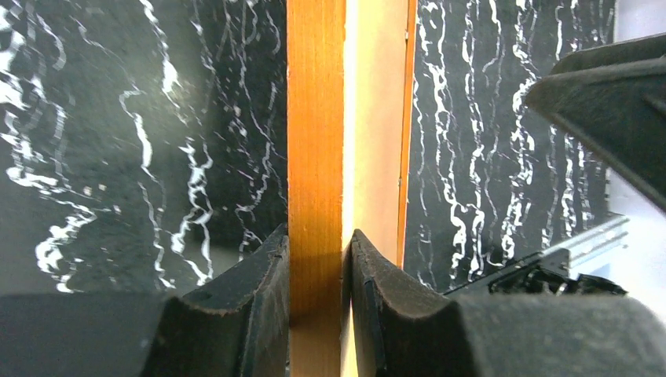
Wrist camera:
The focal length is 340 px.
Question: What's the z-distance of the spot at (307, 177) from the camera, in cm?
Answer: ~11.3 cm

Question: What's the z-distance of the spot at (351, 97) from the camera, in cm?
Answer: ~11.3 cm

Question: What's the z-distance of the spot at (182, 261) from the camera, in cm?
Answer: ~34.7 cm

Question: What's the z-distance of the orange rail @ (314, 141) from the camera, in cm?
Answer: ~11.1 cm

Question: What's the z-distance of the spot at (598, 237) from the camera, in cm?
Answer: ~66.4 cm

Question: What's the z-distance of the spot at (598, 260) from the camera, in cm?
Answer: ~67.8 cm

Question: Distance of the spot at (559, 166) from the lens, in cm?
Answer: ~57.8 cm

Question: How far does the spot at (89, 93) lie from the point of view of this shot, in cm?
Answer: ~29.2 cm

